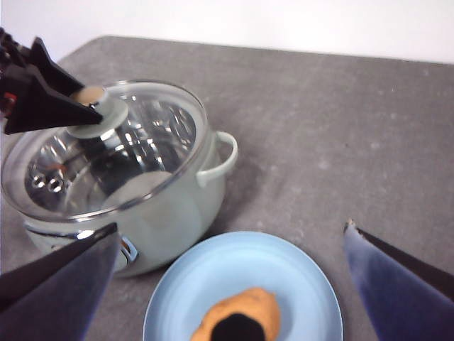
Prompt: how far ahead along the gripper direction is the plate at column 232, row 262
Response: Around 20.7cm.

